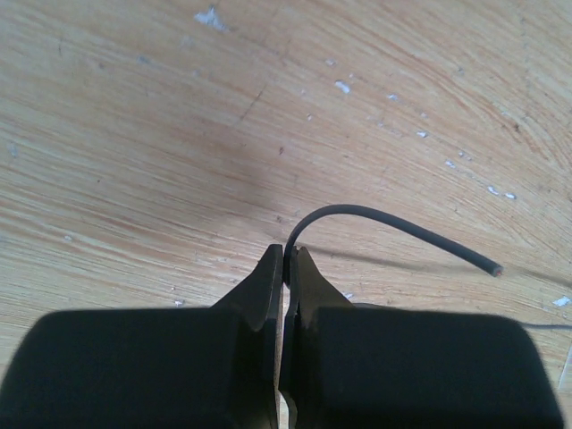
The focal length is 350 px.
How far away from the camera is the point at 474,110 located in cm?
19.5

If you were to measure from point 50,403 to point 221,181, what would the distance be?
0.451ft

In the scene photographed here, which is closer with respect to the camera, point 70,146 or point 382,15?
point 70,146

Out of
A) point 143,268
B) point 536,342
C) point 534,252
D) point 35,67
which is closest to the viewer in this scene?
point 35,67

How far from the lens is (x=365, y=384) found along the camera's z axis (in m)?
0.030

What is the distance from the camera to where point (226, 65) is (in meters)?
0.152

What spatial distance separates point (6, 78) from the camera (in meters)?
0.131

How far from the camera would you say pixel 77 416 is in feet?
0.095

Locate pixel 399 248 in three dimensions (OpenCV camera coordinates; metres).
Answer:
(0.065, 0.019, 0.202)

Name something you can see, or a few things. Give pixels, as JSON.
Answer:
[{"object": "thin dark strand", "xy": [393, 223]}]

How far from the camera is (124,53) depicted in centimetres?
14.0

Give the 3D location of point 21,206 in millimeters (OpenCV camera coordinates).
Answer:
(-108, -4, 142)

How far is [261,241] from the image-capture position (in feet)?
0.577

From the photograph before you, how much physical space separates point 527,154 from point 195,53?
201 millimetres

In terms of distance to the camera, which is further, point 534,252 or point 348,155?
point 534,252

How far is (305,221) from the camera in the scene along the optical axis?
18.0 centimetres

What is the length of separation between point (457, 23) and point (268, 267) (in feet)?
0.535

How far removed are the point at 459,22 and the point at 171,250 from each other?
0.186m
